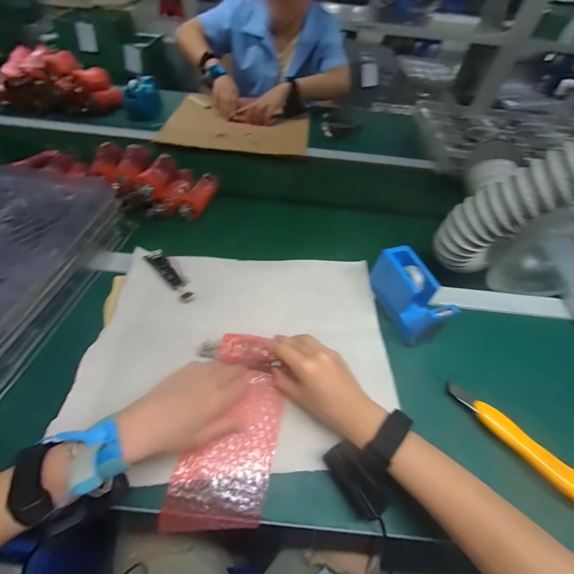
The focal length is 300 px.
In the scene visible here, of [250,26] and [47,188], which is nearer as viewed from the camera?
[47,188]

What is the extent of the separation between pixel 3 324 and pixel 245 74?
103.1cm

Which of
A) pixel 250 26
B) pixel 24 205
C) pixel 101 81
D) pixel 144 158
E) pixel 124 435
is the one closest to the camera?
pixel 124 435

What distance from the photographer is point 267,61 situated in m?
0.987

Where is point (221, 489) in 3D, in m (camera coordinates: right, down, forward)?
(-0.067, 0.208, 0.304)

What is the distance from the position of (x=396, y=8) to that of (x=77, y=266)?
275.5 centimetres

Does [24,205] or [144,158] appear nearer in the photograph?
[24,205]

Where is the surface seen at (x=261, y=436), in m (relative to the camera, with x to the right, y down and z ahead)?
(-0.030, 0.171, 0.337)

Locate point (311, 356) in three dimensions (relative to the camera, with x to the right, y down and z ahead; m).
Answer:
(0.027, 0.075, 0.321)

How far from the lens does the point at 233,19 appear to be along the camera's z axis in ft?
3.032

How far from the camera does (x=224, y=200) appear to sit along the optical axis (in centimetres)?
64.4

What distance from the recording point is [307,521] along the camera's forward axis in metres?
0.306

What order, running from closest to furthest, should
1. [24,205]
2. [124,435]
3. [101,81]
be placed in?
[124,435] < [24,205] < [101,81]

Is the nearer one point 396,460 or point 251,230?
point 396,460

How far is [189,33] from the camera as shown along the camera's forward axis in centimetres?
90.0

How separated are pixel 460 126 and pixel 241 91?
2.371ft

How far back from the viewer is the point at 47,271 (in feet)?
1.299

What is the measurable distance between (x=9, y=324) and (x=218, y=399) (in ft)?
0.909

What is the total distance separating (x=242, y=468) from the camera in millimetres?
316

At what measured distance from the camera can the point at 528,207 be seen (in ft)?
1.158

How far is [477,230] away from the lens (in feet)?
1.292

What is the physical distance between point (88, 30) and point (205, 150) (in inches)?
78.48

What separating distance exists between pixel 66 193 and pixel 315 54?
92.0cm
